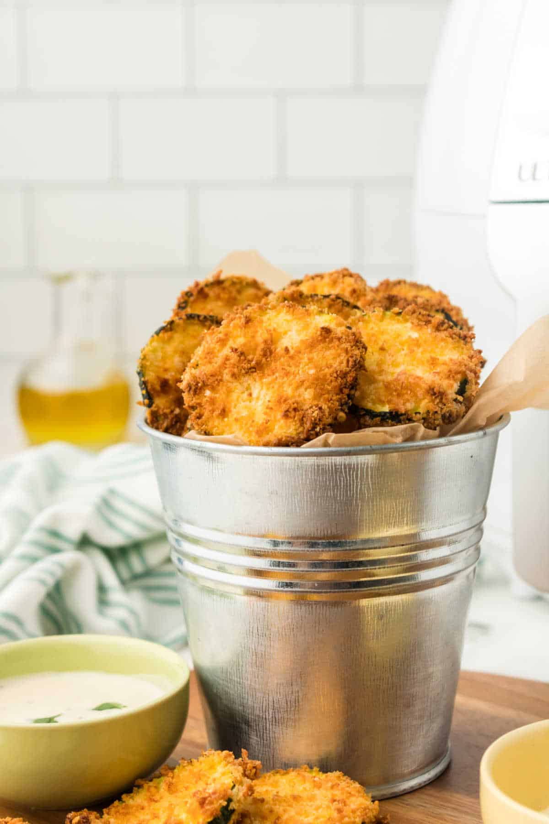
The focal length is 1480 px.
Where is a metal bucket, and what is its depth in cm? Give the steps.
Location: (329, 595)
Edge pixels: (293, 450), (379, 796)
Size in pixels = sqrt((379 - 293)^2 + (796 - 450)^2) = 357 px
Real size: about 11.7 cm
Distance from the camera = focal length * real size / size in pixels = 1480 * 11.7 / 357 = 48.5 cm
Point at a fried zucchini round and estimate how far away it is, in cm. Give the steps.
Location: (404, 364)
Edge pixels: (284, 290), (470, 405)
Size in pixels = sqrt((470 - 284)^2 + (405 - 290)^2) = 219 px
Real size: about 7.2 cm
Distance from the camera = focal length * real size / size in pixels = 1480 * 7.2 / 219 = 48.7 cm
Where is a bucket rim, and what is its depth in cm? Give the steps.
Location: (321, 449)
Edge pixels: (153, 439), (505, 426)
Size in pixels = sqrt((505 - 153)^2 + (439 - 426)^2) = 352 px
Real size: about 11.2 cm
Distance from the camera = focal length * real size / size in pixels = 1480 * 11.2 / 352 = 47.1 cm
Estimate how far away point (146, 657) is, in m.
0.529
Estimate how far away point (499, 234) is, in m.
0.588
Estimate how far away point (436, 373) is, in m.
0.481
